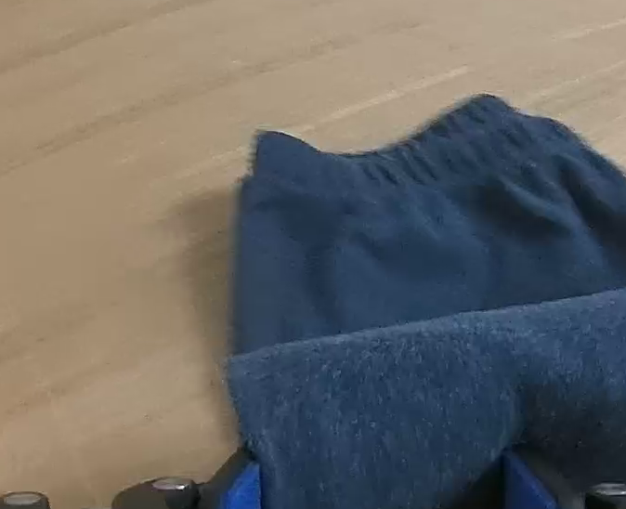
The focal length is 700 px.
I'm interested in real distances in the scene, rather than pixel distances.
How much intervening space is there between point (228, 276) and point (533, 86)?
0.783 feet

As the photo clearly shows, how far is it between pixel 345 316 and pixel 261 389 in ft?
0.461

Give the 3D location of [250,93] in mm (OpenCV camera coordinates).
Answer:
(-39, -98, 415)

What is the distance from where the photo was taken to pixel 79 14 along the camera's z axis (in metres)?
0.511

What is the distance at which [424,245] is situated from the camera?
28.6cm

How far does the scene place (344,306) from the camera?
270mm

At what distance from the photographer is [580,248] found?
28.2cm

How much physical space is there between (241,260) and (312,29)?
250 mm

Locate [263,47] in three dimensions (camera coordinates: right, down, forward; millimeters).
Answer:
(-36, -139, 455)

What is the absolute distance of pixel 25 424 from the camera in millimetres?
259

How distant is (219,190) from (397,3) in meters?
0.247

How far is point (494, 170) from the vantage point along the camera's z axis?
1.044 feet

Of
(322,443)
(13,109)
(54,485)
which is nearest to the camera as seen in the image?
(322,443)

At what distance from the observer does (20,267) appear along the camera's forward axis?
0.319 m

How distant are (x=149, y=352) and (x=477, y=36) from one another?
325 millimetres

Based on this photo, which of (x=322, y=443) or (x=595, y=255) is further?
(x=595, y=255)

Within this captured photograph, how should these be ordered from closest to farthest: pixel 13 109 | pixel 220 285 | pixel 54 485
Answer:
pixel 54 485
pixel 220 285
pixel 13 109

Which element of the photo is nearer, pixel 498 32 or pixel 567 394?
pixel 567 394

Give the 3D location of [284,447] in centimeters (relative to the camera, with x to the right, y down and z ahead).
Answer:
(-0.6, 3.6, 12.6)

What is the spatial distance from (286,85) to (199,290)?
17.0 cm

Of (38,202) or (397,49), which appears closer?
(38,202)

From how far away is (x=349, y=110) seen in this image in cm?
40.0

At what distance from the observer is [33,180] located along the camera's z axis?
1.197 feet
